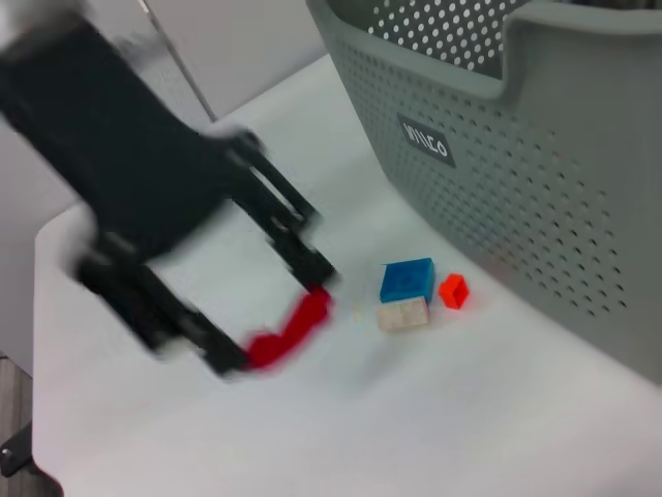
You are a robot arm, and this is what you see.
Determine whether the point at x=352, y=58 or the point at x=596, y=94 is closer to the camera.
point at x=596, y=94
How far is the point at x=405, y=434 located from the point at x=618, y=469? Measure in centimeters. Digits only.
10.5
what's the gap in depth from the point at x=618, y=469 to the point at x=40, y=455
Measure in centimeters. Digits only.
16.3
